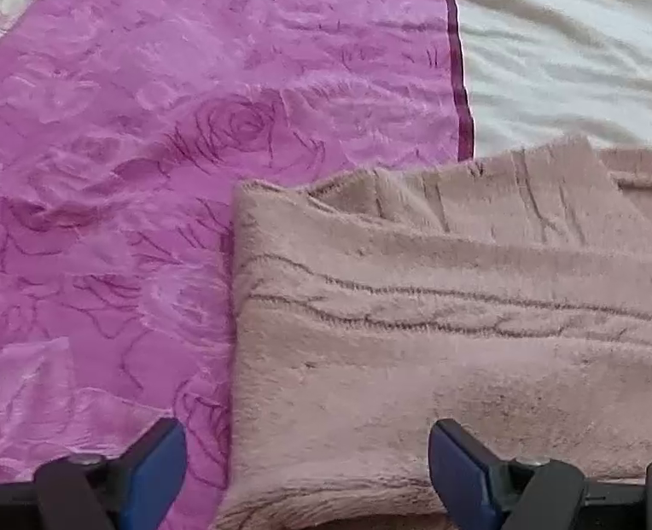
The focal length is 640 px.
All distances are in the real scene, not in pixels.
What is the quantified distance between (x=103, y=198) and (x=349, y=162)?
5.33 inches

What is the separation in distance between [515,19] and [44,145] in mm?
408

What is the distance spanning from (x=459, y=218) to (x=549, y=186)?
0.183ft

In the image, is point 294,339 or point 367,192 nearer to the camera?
point 294,339

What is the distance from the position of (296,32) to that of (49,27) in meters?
0.234

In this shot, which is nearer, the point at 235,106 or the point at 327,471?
the point at 327,471

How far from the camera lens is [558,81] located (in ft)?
1.422

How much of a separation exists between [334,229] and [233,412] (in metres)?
0.098

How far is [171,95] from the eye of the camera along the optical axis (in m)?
0.394

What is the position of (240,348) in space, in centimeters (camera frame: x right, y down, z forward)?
(-3.1, 3.0, 22.7)

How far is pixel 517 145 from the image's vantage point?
1.171 feet

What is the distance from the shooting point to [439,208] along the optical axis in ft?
1.014

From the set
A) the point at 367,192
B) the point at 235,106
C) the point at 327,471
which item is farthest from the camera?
the point at 235,106

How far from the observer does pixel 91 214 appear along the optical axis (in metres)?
0.301

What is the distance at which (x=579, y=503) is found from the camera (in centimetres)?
8.6

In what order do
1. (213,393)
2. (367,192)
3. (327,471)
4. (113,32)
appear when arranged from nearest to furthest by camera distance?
(327,471)
(213,393)
(367,192)
(113,32)

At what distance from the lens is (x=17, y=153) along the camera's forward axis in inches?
13.93

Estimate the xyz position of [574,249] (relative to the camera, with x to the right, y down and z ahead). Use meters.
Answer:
(0.110, -0.007, 0.266)

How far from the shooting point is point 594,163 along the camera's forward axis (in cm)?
32.5

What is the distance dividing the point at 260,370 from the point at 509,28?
41.4 cm

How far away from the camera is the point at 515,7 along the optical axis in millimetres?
533

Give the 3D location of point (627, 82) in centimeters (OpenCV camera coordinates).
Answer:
(22.7, -13.7, 42.4)

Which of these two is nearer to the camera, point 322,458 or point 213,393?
point 322,458
